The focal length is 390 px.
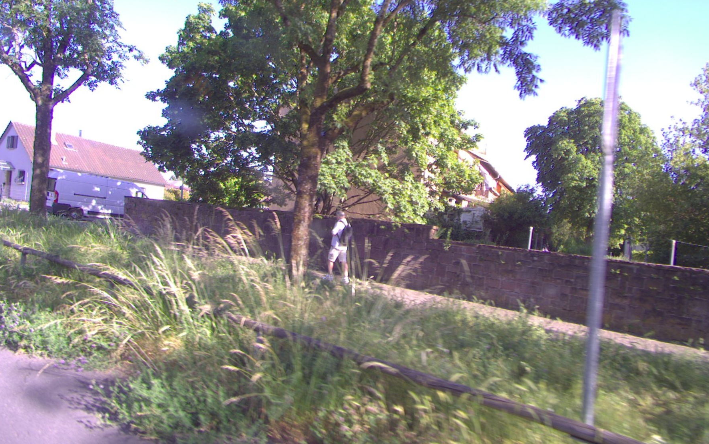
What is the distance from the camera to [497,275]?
863 cm

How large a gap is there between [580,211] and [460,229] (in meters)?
26.1

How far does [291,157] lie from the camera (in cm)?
1132

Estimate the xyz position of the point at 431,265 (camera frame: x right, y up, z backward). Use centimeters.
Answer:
(185, -102, -946)

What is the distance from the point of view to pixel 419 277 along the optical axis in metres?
9.61

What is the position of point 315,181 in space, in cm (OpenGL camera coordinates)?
(-62, 61, -633)

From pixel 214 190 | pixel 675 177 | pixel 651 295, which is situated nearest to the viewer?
pixel 651 295

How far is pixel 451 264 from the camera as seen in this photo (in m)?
9.23

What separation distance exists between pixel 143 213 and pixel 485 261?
13642 mm

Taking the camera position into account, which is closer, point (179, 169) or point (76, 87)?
point (76, 87)

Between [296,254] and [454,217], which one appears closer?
[296,254]

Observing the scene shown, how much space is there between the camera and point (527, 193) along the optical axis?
1677 cm

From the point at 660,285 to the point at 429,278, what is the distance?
4.47 metres

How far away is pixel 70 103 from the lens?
11148 mm

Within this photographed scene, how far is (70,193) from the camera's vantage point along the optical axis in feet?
66.4

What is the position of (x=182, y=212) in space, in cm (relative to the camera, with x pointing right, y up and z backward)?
(-634, 32, -1472)

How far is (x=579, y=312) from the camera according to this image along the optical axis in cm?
775

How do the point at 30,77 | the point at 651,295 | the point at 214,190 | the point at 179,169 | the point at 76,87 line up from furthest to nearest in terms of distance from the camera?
the point at 214,190 > the point at 179,169 > the point at 76,87 > the point at 30,77 > the point at 651,295

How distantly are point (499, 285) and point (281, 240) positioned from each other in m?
6.47

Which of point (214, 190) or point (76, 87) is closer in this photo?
point (76, 87)

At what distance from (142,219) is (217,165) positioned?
381 centimetres

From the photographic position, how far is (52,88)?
10.9 m

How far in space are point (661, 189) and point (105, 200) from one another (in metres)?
27.3
